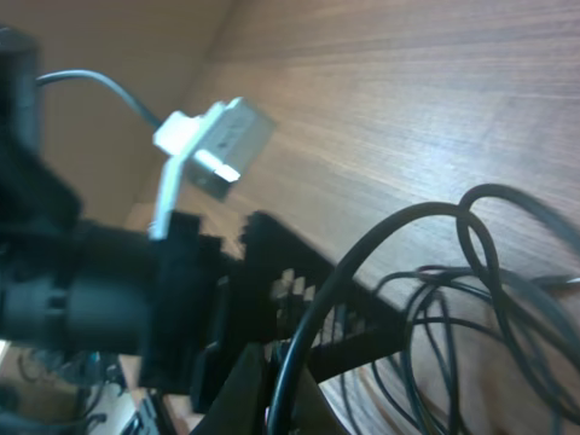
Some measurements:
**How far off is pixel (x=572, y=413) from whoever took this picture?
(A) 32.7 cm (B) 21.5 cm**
B

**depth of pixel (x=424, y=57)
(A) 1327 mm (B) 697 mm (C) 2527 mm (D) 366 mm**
D

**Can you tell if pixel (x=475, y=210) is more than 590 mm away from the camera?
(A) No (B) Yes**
A

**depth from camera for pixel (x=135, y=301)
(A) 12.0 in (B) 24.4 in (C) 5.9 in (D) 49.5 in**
C

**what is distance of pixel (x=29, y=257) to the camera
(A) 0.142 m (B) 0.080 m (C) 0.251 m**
A

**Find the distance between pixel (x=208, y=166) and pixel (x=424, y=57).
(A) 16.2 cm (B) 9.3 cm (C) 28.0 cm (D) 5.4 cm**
C

